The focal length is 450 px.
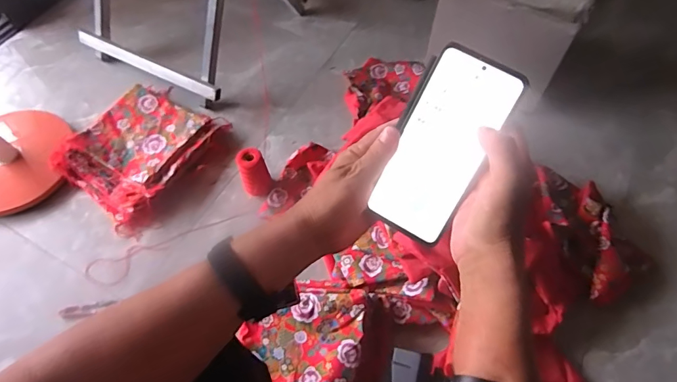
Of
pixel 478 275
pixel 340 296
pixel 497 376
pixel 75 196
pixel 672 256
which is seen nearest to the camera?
pixel 497 376

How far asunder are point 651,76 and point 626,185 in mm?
333

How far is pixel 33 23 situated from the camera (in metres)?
1.293

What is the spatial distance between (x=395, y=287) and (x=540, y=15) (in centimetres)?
61.7

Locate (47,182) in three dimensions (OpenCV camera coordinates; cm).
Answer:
(-62.9, -1.8, 99.3)

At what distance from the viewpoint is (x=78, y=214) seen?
0.984m

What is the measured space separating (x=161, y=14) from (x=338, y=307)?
981 mm

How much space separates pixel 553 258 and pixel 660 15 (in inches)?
32.38

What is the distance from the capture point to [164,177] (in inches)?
38.17

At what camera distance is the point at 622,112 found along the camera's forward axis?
1.096 meters

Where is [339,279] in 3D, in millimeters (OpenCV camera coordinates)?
(4, 172, 872)

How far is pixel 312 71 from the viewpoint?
1172 mm

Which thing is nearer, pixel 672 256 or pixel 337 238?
pixel 337 238

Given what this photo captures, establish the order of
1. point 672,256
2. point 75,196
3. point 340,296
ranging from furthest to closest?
point 75,196 → point 672,256 → point 340,296

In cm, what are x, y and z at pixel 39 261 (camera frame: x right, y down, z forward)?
(-61.1, 14.4, 93.7)

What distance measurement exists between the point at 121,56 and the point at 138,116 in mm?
194

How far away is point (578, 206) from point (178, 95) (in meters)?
0.969

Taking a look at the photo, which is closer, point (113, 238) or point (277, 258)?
point (277, 258)

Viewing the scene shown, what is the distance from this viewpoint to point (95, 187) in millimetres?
990

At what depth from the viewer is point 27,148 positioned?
111.8 cm

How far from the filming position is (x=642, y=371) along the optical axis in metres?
0.811

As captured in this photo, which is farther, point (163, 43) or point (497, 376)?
point (163, 43)

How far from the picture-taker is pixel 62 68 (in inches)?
47.99
